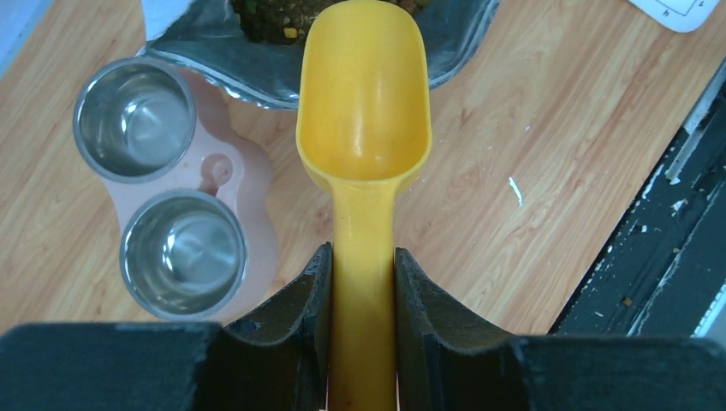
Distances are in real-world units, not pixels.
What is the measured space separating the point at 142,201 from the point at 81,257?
13.4 cm

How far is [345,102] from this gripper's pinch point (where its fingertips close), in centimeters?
7.1

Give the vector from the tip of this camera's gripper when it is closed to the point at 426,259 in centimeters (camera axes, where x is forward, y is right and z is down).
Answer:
(26.1, 6.4, 3.9)

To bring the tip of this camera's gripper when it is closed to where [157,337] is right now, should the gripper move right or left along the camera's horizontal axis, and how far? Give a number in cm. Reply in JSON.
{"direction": "left", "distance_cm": 1.8}

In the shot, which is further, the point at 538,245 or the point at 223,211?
the point at 538,245

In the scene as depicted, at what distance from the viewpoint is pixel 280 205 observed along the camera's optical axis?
422mm

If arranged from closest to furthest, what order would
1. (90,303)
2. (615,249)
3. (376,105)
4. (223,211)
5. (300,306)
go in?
(300,306), (376,105), (223,211), (615,249), (90,303)

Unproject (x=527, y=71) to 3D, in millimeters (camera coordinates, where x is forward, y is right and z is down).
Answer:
(414, 178, -155)

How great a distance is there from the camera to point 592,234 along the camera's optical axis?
401 millimetres

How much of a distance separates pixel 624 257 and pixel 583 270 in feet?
0.15

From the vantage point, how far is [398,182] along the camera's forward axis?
0.14 m

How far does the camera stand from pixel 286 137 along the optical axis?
0.43 metres

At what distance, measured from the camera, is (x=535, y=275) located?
0.40 m

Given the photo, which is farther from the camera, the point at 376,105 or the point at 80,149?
the point at 80,149

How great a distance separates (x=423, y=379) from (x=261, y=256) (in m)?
0.34

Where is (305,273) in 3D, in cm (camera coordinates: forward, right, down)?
(10.9, -1.9, 1.9)

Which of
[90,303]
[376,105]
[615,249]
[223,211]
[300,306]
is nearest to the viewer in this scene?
[300,306]

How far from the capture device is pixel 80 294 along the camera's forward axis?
0.43m

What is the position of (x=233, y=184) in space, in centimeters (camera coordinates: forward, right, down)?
(37.5, -13.8, -2.5)

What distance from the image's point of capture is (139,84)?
405mm

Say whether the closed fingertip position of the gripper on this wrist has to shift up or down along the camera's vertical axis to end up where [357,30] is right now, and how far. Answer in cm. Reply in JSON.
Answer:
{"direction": "up", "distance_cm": 10.2}

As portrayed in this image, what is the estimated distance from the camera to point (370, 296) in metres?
0.12

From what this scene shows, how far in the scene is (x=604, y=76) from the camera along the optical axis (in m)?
0.41

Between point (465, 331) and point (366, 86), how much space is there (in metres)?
0.13

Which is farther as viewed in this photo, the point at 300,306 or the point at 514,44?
the point at 514,44

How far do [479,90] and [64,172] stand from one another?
498mm

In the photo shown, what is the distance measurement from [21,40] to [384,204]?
1.876ft
